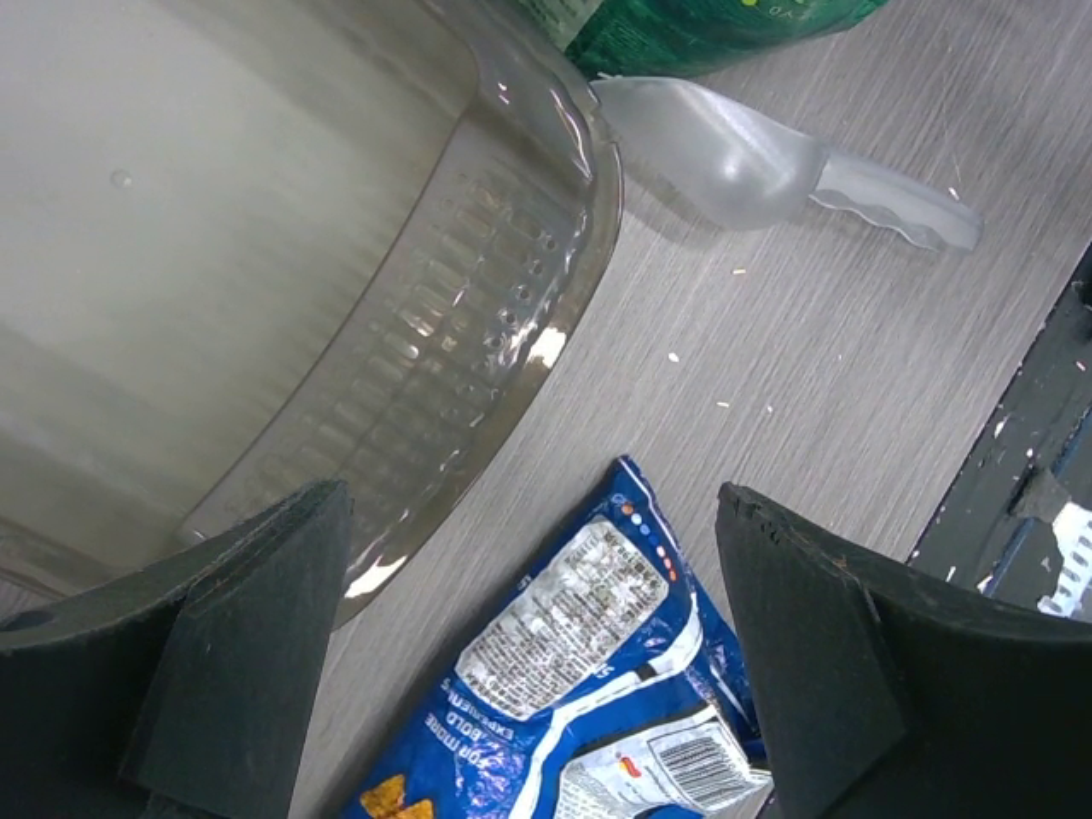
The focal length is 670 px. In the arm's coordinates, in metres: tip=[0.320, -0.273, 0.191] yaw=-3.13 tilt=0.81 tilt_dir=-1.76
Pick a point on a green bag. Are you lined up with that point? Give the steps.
Green bag: pixel (673, 38)
Where the gripper would land if lowered straight down: (479, 440)
Gap right in the picture: about 0.071 m
Gap up in the picture: about 0.145 m
Picture right, in the arm's axes = (cos(yaw), sin(yaw)) = (cos(-3.13), sin(-3.13)) = (-1.000, -0.012)
Picture up, in the arm's axes = (-sin(yaw), cos(yaw)) = (0.012, -1.000)
Move = gap right * picture right + gap up * picture up = 0.071 * (-1.000, -0.012) + 0.145 * (0.012, -1.000) = (-0.069, -0.146) m
Goal = tip + move = (0.320, -0.273) + (-0.069, -0.146) = (0.251, -0.419) m
Length of the move = sqrt((-0.069)^2 + (-0.146)^2) = 0.161 m
Lined up (within 0.02 m)? 0.161 >= 0.02, so no
